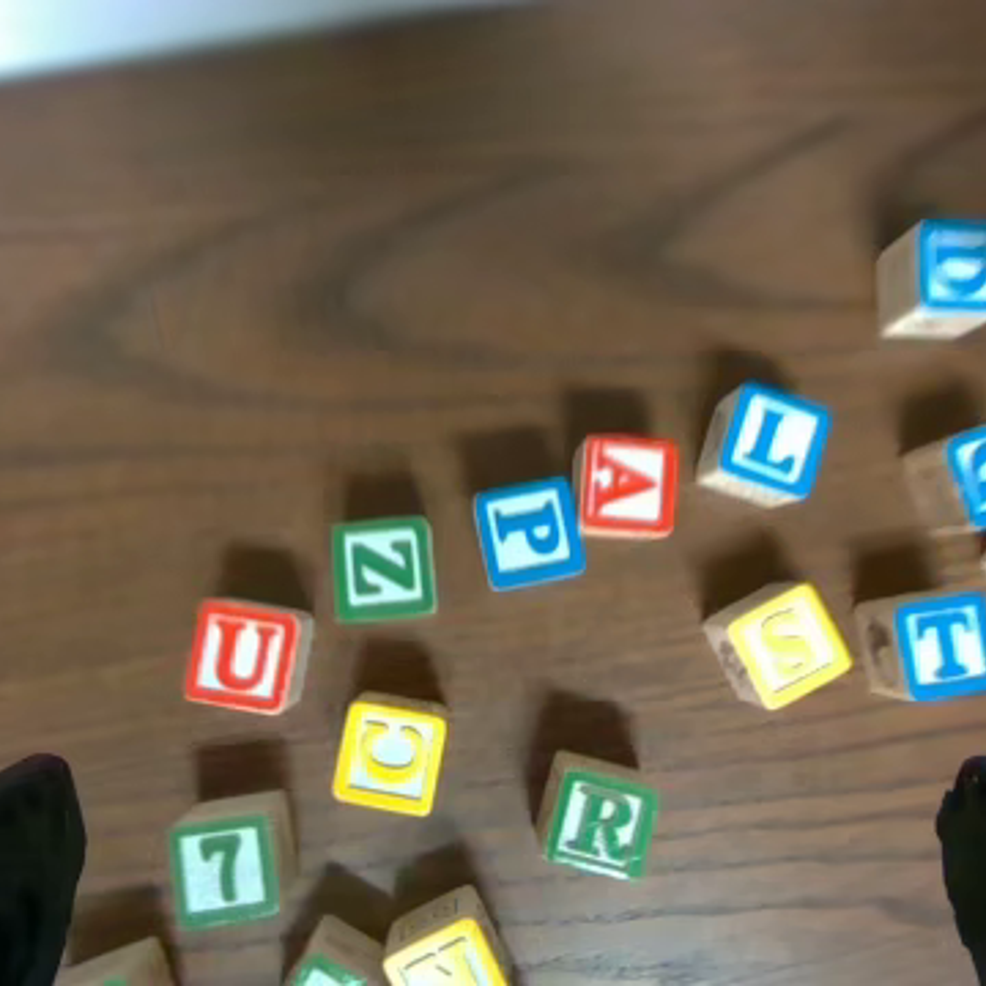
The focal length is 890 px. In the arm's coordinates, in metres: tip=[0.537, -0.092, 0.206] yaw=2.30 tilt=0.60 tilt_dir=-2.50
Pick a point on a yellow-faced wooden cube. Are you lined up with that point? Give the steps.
Yellow-faced wooden cube: pixel (398, 727)
Spot straight below the gripper: (465, 680)
Error right in the image ≈ -0.021 m
Error up in the image ≈ -0.012 m
Image right, in the arm's axes = (cos(yaw), sin(yaw)) = (cos(2.30), sin(2.30)) = (-0.666, 0.746)
Image up, in the arm's axes = (-sin(yaw), cos(yaw)) = (-0.746, -0.666)
Move = error right × image right + error up × image up = -0.021 × (-0.666, 0.746) + (-0.012) × (-0.746, -0.666) = (0.023, -0.008) m
Target = tip + move = (0.537, -0.092) + (0.023, -0.008) = (0.560, -0.100) m
Length of the move = √(0.023² + (-0.008)²) = 0.024 m
Lined up (within 0.02 m)? 0.024 ≥ 0.02, so no
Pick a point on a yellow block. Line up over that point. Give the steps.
Yellow block: pixel (787, 642)
Spot straight below the gripper: (465, 680)
Error right in the image ≈ 0.100 m
Error up in the image ≈ 0.014 m
Image right, in the arm's axes = (cos(yaw), sin(yaw)) = (cos(2.30), sin(2.30)) = (-0.666, 0.746)
Image up, in the arm's axes = (-sin(yaw), cos(yaw)) = (-0.746, -0.666)
Move = error right × image right + error up × image up = 0.100 × (-0.666, 0.746) + 0.014 × (-0.746, -0.666) = (-0.077, 0.065) m
Target = tip + move = (0.537, -0.092) + (-0.077, 0.065) = (0.460, -0.027) m
Length of the move = √((-0.077)² + 0.065²) = 0.101 m
Lined up before the move (within 0.02 m)? 0.101 ≥ 0.02, so no
